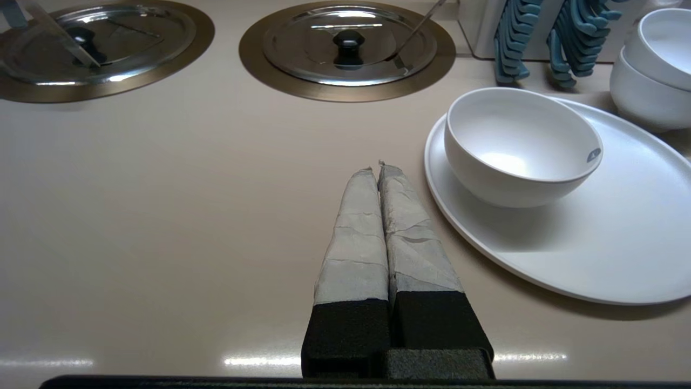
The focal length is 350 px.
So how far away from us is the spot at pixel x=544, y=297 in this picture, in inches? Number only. 10.2
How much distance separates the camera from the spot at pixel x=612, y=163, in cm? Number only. 34.7
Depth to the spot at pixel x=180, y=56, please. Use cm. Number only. 48.0
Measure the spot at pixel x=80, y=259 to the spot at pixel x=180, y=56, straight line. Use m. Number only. 0.316
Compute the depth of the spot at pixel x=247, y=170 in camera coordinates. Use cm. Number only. 34.2
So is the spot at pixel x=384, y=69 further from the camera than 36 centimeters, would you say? Yep
